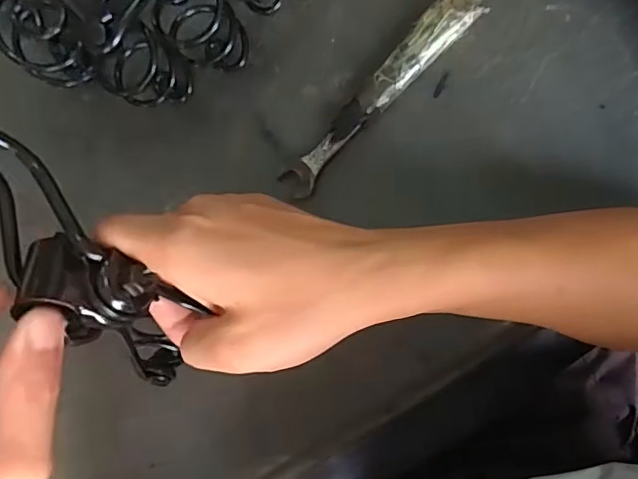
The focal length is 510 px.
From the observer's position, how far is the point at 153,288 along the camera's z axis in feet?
0.808

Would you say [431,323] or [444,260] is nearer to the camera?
[444,260]

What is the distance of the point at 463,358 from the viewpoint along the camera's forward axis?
0.333m

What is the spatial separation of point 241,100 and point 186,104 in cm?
3.7

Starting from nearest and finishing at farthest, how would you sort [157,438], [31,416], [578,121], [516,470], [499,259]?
[31,416] → [499,259] → [578,121] → [157,438] → [516,470]

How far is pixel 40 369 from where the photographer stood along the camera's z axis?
0.754ft

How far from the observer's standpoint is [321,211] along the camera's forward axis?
0.364m

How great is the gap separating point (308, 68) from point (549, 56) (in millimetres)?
157

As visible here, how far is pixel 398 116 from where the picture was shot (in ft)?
1.156

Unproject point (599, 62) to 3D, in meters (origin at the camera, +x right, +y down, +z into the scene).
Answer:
(0.181, -0.113, 0.320)

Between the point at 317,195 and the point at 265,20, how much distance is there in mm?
114

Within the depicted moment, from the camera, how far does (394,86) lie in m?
0.336

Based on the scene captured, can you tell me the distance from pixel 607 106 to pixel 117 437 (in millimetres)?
404

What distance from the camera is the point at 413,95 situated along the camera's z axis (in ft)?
1.144

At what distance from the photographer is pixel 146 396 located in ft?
1.235

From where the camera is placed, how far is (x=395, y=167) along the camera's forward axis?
0.357 metres

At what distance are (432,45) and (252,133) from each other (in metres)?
0.130

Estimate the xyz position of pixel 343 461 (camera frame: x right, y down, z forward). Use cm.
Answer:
(2.1, 19.5, 43.1)

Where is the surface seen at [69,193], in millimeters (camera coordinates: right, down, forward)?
(-162, -27, 386)

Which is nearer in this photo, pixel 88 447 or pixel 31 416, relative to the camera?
pixel 31 416

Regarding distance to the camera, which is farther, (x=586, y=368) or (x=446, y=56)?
(x=586, y=368)

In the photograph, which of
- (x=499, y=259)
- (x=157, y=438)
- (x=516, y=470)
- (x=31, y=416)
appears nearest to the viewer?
(x=31, y=416)

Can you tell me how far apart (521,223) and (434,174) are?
0.096m
